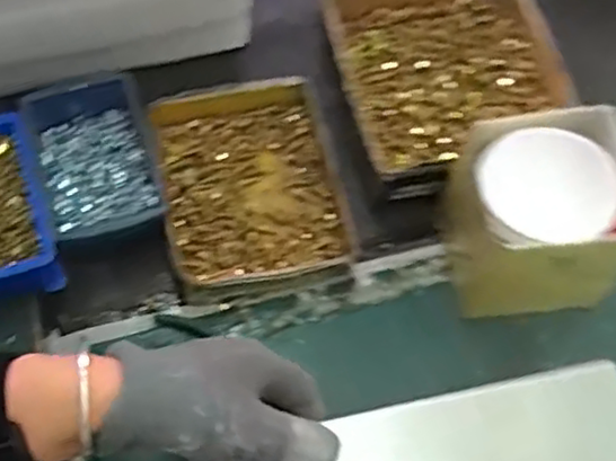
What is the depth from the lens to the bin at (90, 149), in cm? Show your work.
Edges: (71, 83), (116, 235)
Real size parallel to the image plane ~ 13.0 cm
Size in the image = sqrt((116 - 71)**2 + (235 - 83)**2) = 159 px
Focal length ~ 760 px
Depth = focal length * real size / size in the image = 760 * 13.0 / 159 = 62.1 cm
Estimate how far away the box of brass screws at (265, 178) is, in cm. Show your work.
Edges: (227, 86), (272, 291)
Real size parallel to the image plane ~ 17.2 cm
Size in the image = sqrt((272 - 227)**2 + (291 - 86)**2) = 210 px
Depth = focal length * real size / size in the image = 760 * 17.2 / 210 = 62.2 cm
